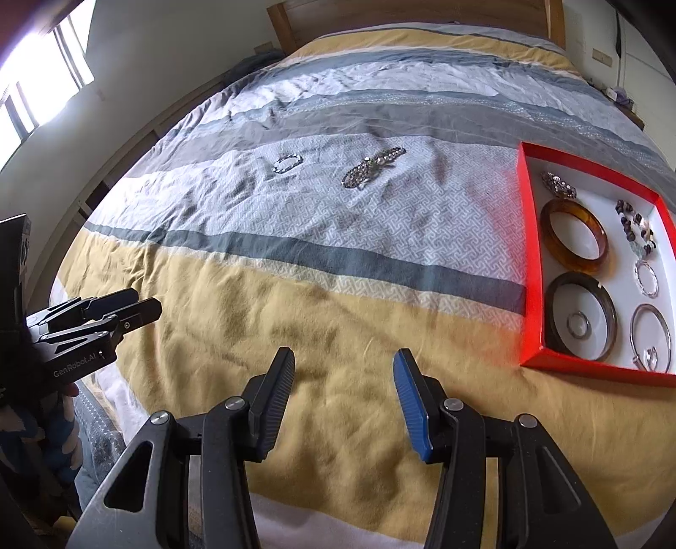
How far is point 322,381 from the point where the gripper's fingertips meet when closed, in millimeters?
41

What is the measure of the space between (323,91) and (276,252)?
1.684ft

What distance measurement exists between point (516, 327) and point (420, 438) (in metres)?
0.12

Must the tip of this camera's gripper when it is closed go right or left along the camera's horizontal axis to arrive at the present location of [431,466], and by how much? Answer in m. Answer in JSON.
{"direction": "right", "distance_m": 0.048}

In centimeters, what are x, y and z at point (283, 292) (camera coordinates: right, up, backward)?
(-4.7, -0.3, -19.8)

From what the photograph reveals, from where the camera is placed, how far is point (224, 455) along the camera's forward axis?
0.05 metres

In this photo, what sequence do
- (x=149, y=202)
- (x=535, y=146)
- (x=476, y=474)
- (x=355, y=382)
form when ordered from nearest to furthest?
1. (x=476, y=474)
2. (x=355, y=382)
3. (x=535, y=146)
4. (x=149, y=202)

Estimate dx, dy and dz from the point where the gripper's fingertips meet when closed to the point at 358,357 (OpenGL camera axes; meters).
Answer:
(0.008, -0.007, -0.030)

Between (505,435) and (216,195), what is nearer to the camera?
(505,435)

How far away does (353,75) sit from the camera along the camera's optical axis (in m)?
0.54

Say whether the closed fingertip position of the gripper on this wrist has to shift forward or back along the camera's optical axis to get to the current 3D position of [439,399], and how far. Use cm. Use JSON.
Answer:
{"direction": "back", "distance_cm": 4.9}

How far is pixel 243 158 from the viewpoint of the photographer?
34.1 centimetres

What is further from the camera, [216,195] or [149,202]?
[149,202]

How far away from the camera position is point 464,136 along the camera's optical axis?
0.846 ft

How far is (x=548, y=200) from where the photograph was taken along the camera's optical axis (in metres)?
0.18

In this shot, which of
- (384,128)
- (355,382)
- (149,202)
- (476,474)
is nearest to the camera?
(476,474)

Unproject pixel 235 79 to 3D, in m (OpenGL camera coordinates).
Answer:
(-0.761, 1.469, -1.274)

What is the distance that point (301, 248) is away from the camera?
0.712 feet

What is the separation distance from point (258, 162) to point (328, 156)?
0.11 meters

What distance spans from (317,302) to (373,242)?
66mm

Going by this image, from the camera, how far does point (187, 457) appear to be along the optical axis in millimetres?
60

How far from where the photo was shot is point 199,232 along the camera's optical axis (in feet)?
0.92

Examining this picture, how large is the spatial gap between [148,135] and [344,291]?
1712 mm

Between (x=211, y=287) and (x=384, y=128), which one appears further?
(x=384, y=128)

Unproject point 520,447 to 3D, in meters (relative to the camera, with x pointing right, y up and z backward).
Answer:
(0.051, -0.046, -0.052)

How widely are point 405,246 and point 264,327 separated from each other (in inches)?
4.88

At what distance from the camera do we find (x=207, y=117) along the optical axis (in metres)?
0.67
